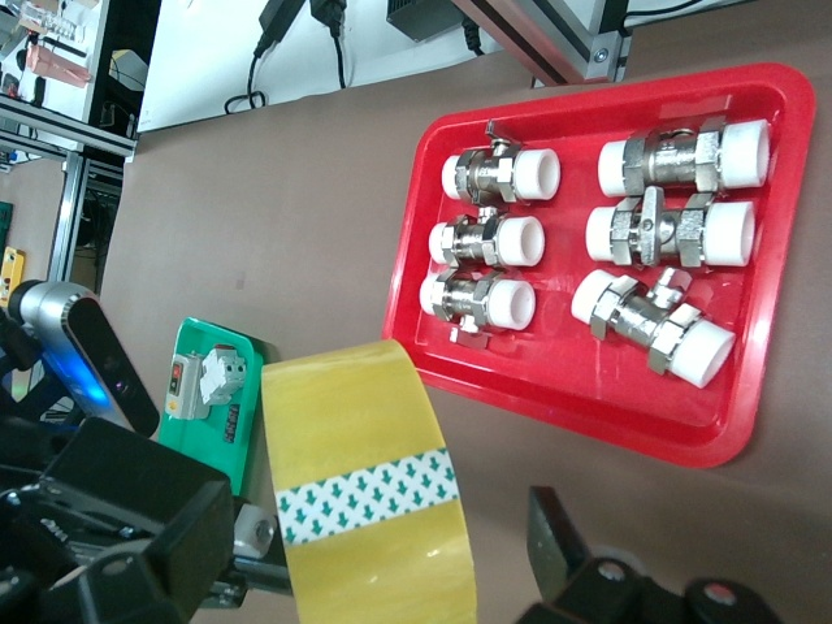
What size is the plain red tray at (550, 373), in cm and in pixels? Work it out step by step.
Physical size ≈ 32.6 cm
Edges: (406, 202), (782, 275)
Size in pixels = √((782 - 406)² + (275 - 202)²) = 383 px
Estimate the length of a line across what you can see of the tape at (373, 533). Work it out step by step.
Physical size ≈ 5.1 cm
Edges: (279, 511), (454, 476)
Size in pixels = √((454 - 279)² + (511 - 476)²) = 178 px
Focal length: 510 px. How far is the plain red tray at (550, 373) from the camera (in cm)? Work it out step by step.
Depth = focal length · physical size / size in pixels = 510 · 32.6 / 383 = 43.4 cm
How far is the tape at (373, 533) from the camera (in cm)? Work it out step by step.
Depth = focal length · physical size / size in pixels = 510 · 5.1 / 178 = 14.6 cm
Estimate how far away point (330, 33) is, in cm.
70.4
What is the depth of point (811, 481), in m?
0.301
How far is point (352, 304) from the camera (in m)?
0.603
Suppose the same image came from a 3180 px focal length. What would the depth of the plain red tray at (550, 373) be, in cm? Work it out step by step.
Depth = focal length · physical size / size in pixels = 3180 · 32.6 / 383 = 270.7 cm
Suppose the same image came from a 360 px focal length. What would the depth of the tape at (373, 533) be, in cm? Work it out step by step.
Depth = focal length · physical size / size in pixels = 360 · 5.1 / 178 = 10.3 cm
